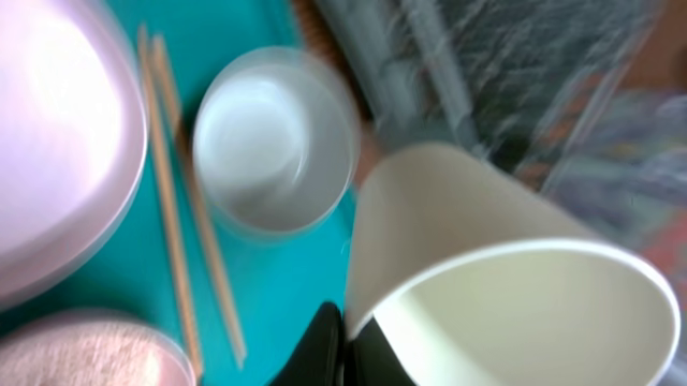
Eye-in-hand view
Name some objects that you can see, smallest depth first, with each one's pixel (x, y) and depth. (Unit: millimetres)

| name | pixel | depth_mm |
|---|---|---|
| pink bowl | [73, 122] | 189 |
| pink bowl | [79, 347] | 202 |
| wooden chopstick | [162, 70] | 214 |
| wooden chopstick | [164, 180] | 224 |
| white cup | [276, 138] | 272 |
| teal placemat | [278, 286] | 297 |

